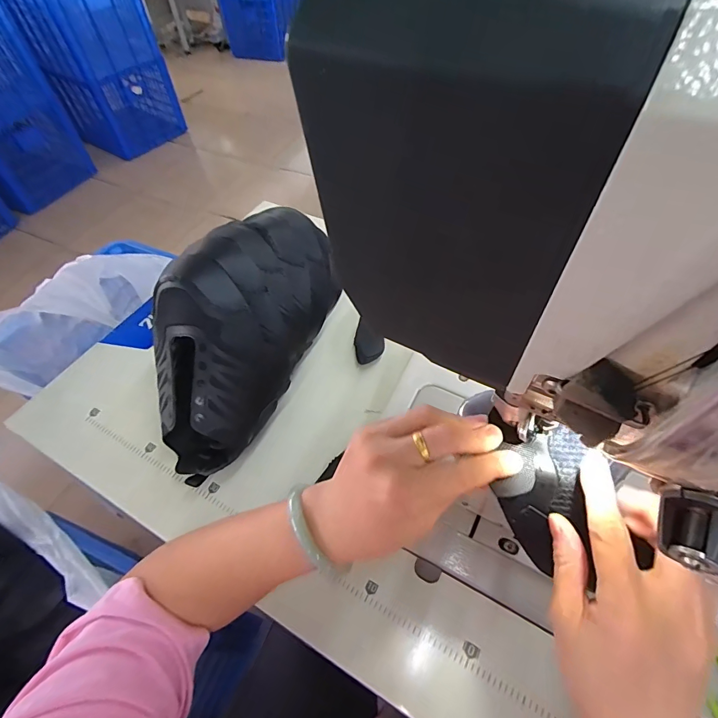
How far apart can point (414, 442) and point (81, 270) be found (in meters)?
0.866

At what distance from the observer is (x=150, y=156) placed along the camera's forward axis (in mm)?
2412

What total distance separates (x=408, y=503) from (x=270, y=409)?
25.7 cm

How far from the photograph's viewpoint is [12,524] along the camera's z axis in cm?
56.7

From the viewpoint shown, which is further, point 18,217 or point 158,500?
point 18,217

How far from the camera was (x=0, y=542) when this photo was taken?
2.162ft

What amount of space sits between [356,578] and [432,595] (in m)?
0.073

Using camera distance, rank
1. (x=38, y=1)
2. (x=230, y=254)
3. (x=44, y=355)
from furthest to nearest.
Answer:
(x=38, y=1), (x=44, y=355), (x=230, y=254)

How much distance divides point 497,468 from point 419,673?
239 mm

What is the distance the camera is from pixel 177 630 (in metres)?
0.295

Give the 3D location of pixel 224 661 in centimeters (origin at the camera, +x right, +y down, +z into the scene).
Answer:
(-19.7, 44.5, 60.2)

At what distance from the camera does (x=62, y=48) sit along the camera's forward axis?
195.3 cm

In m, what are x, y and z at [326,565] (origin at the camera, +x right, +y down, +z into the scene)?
(-0.022, 0.139, 0.277)

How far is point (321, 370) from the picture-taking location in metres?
0.538

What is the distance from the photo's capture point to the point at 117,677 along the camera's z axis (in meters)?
0.245

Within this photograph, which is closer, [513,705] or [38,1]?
[513,705]

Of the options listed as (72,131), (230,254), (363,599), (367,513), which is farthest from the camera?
(72,131)

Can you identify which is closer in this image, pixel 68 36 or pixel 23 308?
pixel 23 308

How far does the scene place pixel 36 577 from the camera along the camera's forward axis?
0.609m

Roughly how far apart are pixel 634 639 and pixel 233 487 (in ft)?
1.249

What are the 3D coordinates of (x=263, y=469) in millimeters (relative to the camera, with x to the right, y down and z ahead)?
(-110, 127, 473)

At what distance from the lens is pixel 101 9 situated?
6.598 ft

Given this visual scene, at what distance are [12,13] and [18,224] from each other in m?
0.896
